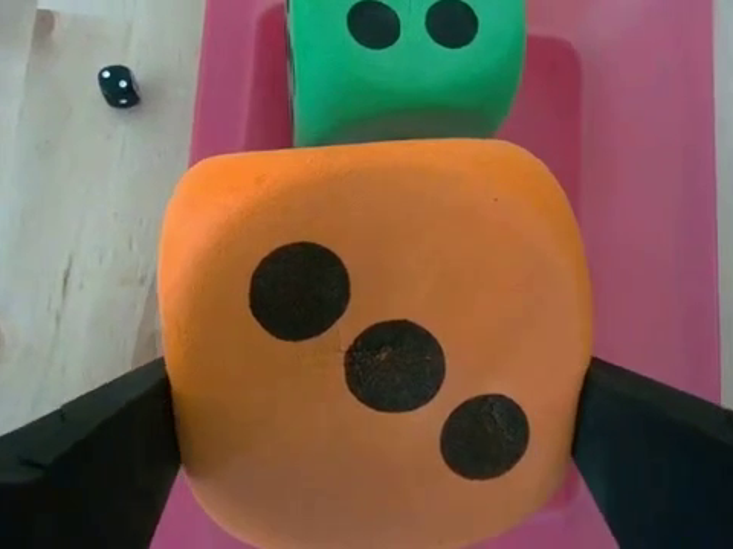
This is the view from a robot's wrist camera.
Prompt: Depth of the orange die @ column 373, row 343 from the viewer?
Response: Somewhere near 0.085m.

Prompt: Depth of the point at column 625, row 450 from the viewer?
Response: Somewhere near 0.085m.

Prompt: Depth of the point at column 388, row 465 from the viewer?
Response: Somewhere near 0.089m.

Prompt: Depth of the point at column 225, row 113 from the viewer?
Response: Somewhere near 0.226m.

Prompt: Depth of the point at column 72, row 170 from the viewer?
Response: Somewhere near 0.212m.

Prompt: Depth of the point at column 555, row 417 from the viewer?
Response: Somewhere near 0.091m.

